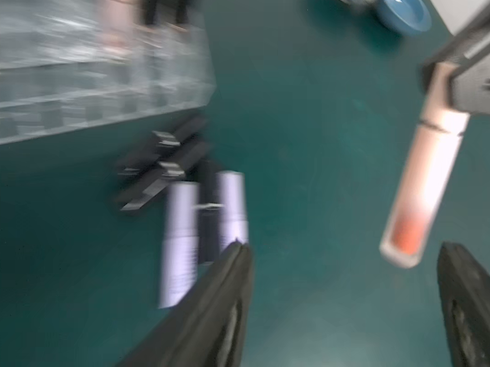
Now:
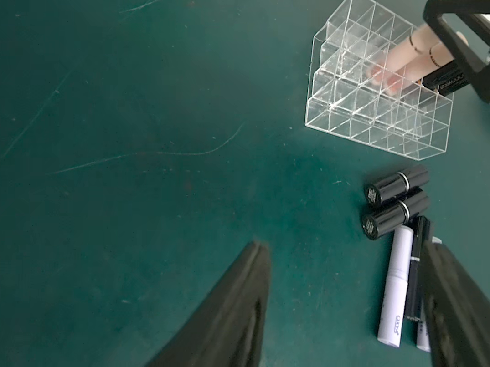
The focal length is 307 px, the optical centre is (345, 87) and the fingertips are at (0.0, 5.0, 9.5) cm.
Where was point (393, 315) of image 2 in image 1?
[171, 278]
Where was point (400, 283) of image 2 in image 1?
[182, 241]
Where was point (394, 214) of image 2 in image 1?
[154, 179]
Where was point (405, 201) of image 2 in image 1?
[171, 158]
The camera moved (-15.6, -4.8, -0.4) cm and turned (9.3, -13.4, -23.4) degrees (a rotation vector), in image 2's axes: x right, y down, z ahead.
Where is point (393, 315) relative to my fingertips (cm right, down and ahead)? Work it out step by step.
In image 1: (171, 278)
Lens distortion: small
Corrected for the turn = (171, 278) rotated by (-9.3, 13.4, 23.4) degrees = (177, 251)
Disparity in x = 177 - 393 = -216 px
Pixels from centre = 177 - 345 = -168 px
Depth = (focal length · move right - pixels from centre · move ahead) / disparity = (307 · (-15.6) - (-168) · (-0.4)) / (-216) = (-4789.2 - 67.2) / (-216) = -4856.4 / (-216) = 22.5 cm
Right of the camera ≈ 3.5 cm
Down from the camera ≈ 15.8 cm
From the fingertips = (right, down, depth) - fingertips = (3.5, 15.8, 22.5) - (0.0, 5.0, 9.5) = (3.5, 10.8, 13.0) cm
Between the fingers? no
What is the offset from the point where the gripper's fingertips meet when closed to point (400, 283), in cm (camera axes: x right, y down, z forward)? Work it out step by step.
In image 1: (182, 241)
Lens distortion: small
Corrected for the turn = (182, 241) rotated by (-9.3, 13.4, 23.4) degrees = (201, 222)
Disparity in x = 201 - 400 = -199 px
Pixels from centre = 201 - 345 = -144 px
Depth = (focal length · move right - pixels from centre · move ahead) / disparity = (307 · (-15.6) - (-144) · (-0.4)) / (-199) = (-4789.2 - 57.6) / (-199) = -4846.8 / (-199) = 24.4 cm
Right of the camera ≈ 4.4 cm
Down from the camera ≈ 14.7 cm
From the fingertips = (right, down, depth) - fingertips = (4.4, 14.7, 24.4) - (0.0, 5.0, 9.5) = (4.4, 9.7, 14.9) cm
Between the fingers? no
